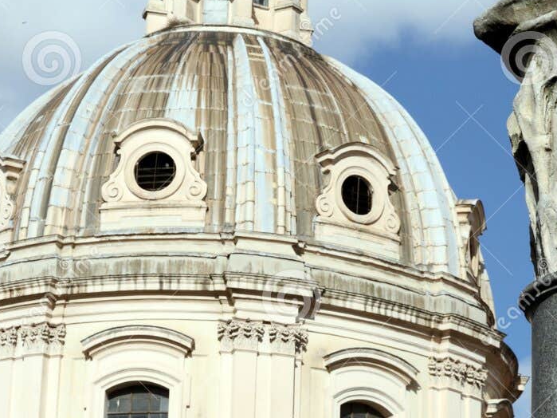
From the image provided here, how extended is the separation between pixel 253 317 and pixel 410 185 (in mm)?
6730

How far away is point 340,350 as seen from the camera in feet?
158

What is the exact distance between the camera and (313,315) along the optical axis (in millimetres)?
48065

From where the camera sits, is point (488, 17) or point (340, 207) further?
point (340, 207)

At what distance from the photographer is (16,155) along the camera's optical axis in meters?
52.3

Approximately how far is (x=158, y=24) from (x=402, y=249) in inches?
421

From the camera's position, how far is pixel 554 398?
36.0 ft

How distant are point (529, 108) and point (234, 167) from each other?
38.2m

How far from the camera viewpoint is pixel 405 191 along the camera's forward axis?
5171 centimetres

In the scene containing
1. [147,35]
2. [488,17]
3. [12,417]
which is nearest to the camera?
[488,17]

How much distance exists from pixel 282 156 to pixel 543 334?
38511 millimetres

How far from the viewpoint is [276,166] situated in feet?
162

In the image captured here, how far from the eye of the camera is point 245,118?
1971 inches

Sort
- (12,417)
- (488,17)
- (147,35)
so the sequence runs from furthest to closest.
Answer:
(147,35) > (12,417) > (488,17)

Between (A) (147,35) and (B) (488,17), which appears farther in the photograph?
(A) (147,35)

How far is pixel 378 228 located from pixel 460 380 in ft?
14.2

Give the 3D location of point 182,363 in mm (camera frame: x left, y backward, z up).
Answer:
(2246, -47398, -3601)

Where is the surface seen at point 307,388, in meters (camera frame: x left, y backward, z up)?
(-0.70, -47.62, -4.23)

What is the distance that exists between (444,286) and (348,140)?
442cm

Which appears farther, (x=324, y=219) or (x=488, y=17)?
(x=324, y=219)

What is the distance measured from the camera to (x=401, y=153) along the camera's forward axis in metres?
52.3

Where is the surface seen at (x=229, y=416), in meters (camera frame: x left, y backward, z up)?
(1.11, -46.55, -4.77)

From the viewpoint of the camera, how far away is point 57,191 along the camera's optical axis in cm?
5006
